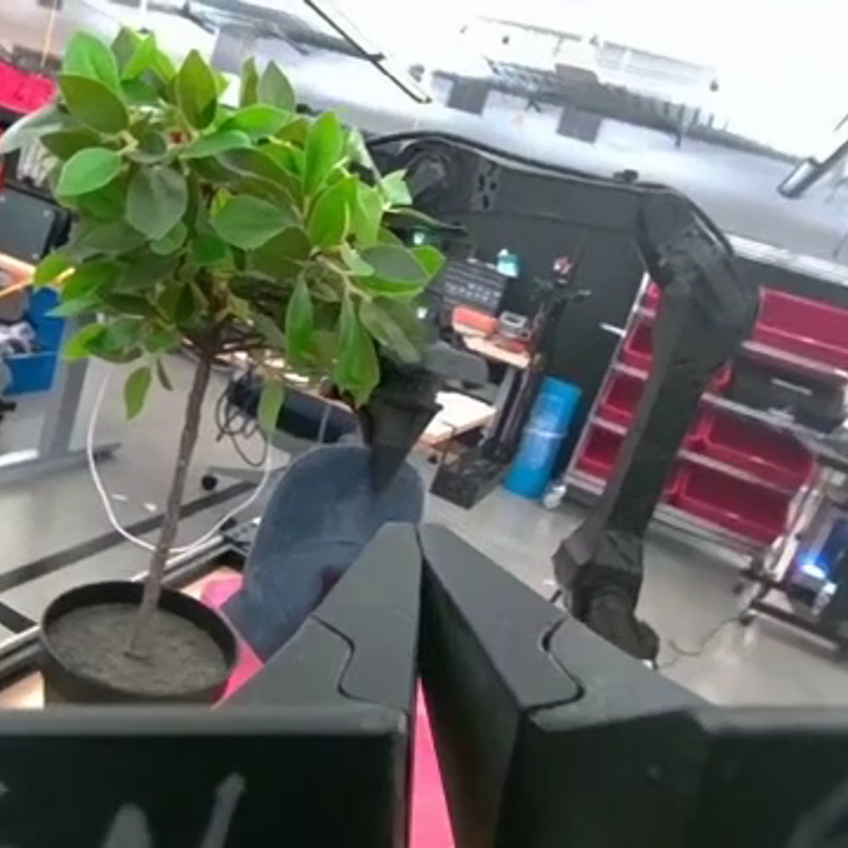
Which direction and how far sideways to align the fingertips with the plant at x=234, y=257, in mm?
Just about 63 mm left.
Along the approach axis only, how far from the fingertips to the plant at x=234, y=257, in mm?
Still 259 mm.
